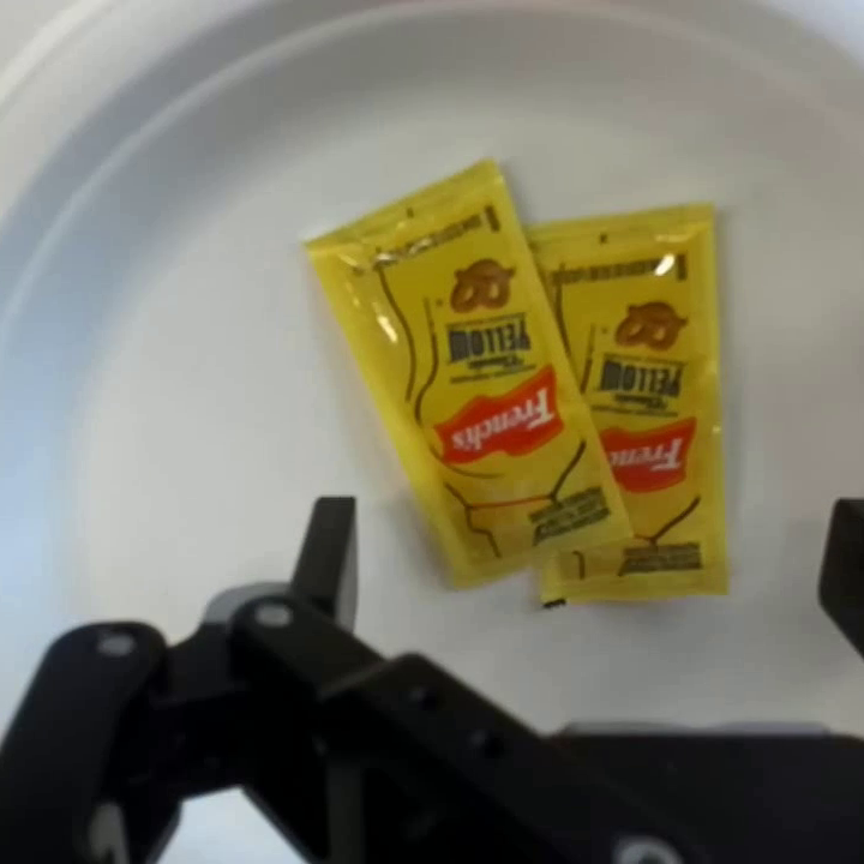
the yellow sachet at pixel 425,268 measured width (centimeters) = 3.6
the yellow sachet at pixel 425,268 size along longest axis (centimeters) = 7.4
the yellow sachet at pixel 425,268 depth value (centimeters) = 15.7
